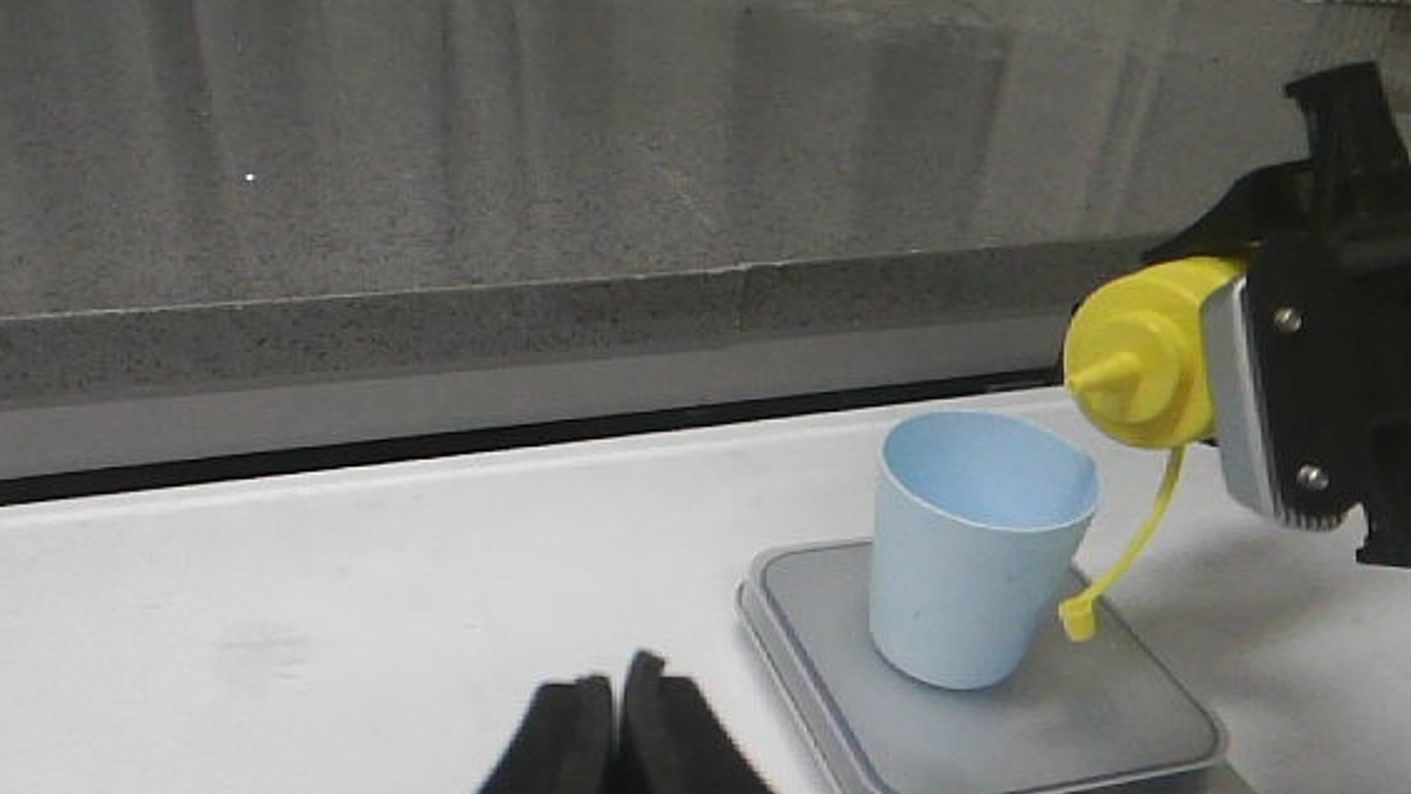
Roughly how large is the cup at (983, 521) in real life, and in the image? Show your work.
Real size: about 10.0 cm
Edge pixels: (967, 687), (995, 414)
Size in pixels = sqrt((995 - 967)^2 + (687 - 414)^2) = 274 px
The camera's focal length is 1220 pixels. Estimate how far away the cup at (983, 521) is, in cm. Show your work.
Distance = focal length * real size / size in pixels = 1220 * 10.0 / 274 = 44.5 cm
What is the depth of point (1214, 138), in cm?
83.1
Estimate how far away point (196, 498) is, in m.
0.587
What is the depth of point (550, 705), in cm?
11.8
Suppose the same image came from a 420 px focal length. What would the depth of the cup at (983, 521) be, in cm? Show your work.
Distance = focal length * real size / size in pixels = 420 * 10.0 / 274 = 15.3 cm
